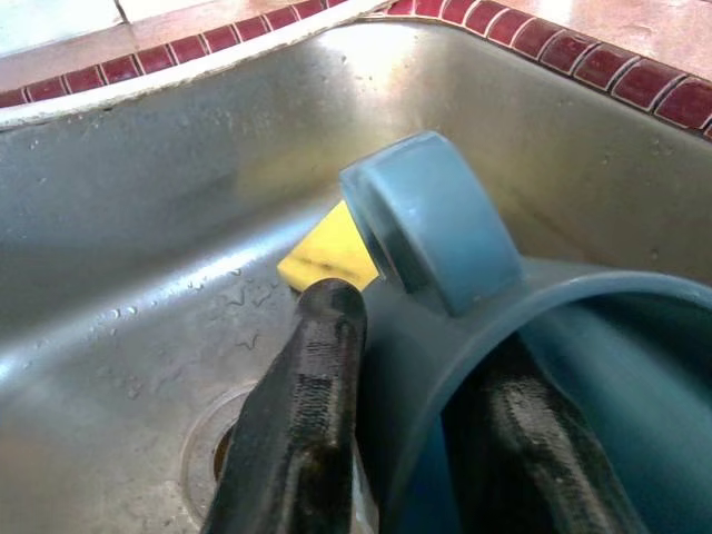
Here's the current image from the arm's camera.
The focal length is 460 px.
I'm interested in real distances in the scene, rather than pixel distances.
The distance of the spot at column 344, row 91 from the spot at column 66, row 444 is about 11 inches.
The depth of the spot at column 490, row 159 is 11 inches.
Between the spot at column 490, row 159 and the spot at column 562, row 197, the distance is 2 inches.
